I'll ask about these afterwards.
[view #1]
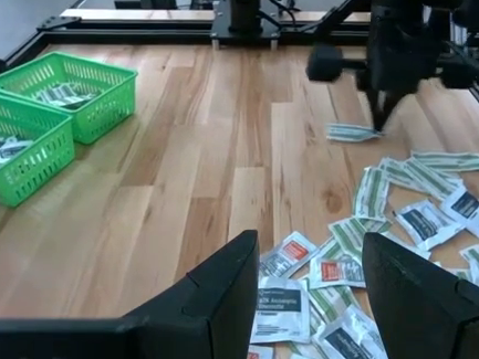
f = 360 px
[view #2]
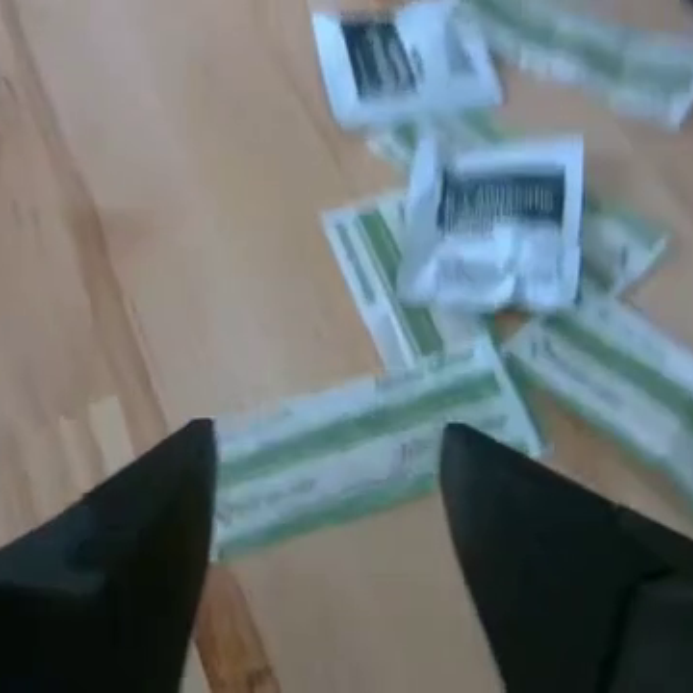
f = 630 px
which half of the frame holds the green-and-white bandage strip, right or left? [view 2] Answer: Right
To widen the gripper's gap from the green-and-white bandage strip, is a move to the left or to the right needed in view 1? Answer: Left
